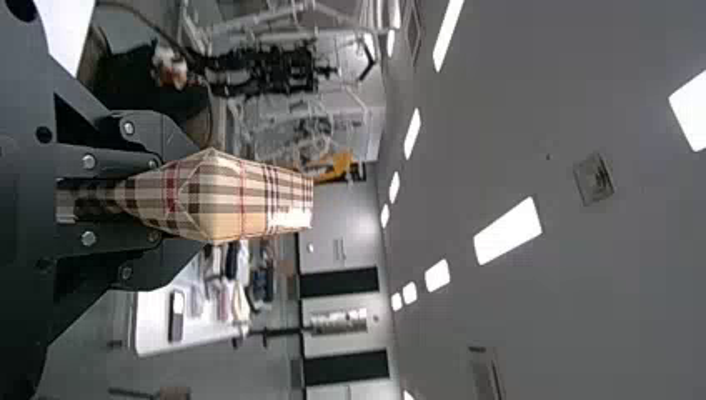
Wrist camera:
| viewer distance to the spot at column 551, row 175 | 2.41 m |
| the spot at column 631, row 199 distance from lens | 1.77 m |
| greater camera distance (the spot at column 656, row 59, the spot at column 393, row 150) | the spot at column 393, row 150 |
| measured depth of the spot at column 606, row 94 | 1.88 m |
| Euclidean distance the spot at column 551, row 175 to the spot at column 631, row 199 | 0.66 m |
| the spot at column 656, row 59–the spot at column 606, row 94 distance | 0.30 m |
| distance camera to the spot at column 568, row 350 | 2.37 m |
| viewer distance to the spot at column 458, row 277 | 4.46 m |
